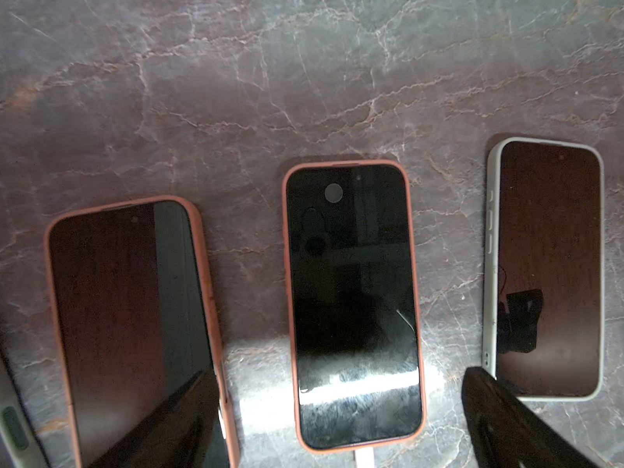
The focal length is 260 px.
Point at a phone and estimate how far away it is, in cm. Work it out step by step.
Location: (351, 286)
Edges: (289, 309), (417, 301)
Apparent size = √((417 − 289)² + (309 − 301)²) = 128 px
Physical size ≈ 7.4 cm
Depth = focal length × physical size / apparent size = 260 × 7.4 / 128 = 15.0 cm
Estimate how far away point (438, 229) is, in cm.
16.7
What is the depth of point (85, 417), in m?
0.134
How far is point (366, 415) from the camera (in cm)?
14.7
